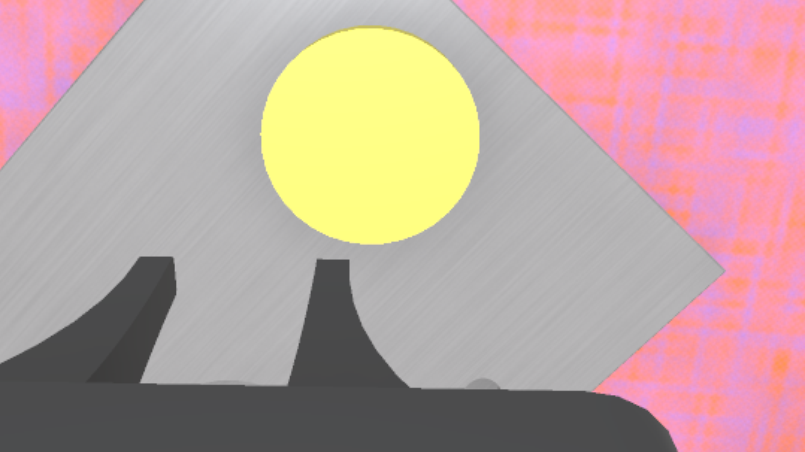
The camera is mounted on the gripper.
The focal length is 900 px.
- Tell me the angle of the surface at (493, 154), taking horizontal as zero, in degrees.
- Around 0°
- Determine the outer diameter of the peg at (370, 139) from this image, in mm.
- Around 51 millimetres
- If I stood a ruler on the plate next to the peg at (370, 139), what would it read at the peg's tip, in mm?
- Around 12 millimetres
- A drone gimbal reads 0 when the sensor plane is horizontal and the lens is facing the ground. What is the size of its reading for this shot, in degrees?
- Around 16°
